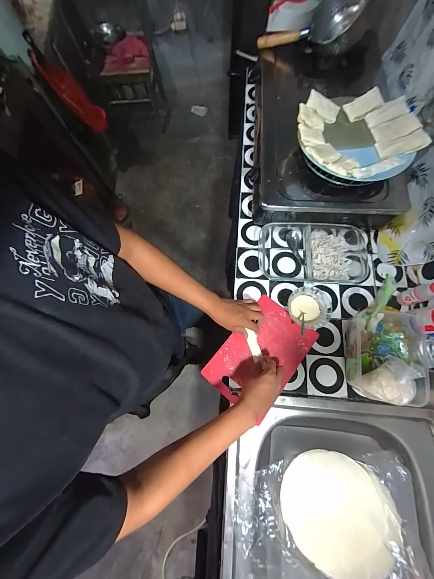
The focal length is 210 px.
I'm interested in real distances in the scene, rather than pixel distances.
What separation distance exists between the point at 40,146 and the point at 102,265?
142.0 centimetres

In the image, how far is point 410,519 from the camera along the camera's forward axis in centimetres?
40.4

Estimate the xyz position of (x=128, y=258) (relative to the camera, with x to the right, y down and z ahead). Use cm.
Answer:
(-16.7, -5.9, 40.1)

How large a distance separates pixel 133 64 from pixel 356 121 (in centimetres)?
153.6

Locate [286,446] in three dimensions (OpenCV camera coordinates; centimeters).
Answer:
(16.4, 37.2, 50.3)

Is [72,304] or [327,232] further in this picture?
[327,232]

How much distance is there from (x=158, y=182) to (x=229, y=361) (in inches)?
68.68

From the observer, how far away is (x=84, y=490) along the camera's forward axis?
26.2 cm

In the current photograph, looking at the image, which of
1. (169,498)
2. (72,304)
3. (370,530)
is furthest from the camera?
(370,530)

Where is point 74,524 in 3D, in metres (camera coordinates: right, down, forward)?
(-0.156, 0.258, 0.234)

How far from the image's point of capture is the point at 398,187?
0.694 metres

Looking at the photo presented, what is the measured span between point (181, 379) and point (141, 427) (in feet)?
1.133

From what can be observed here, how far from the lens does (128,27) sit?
4.974 ft

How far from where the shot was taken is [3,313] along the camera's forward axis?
17.0 cm

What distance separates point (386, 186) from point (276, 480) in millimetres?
742

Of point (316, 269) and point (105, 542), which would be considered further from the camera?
point (316, 269)

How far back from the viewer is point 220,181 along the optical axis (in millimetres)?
1693

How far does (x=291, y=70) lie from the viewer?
2.336ft

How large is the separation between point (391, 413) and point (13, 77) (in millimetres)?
1848

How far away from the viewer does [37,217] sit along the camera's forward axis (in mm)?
215

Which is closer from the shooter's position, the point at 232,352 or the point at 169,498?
the point at 169,498

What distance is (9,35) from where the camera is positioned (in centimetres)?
82.9

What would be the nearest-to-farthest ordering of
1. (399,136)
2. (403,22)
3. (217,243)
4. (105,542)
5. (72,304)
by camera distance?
(72,304), (105,542), (399,136), (403,22), (217,243)
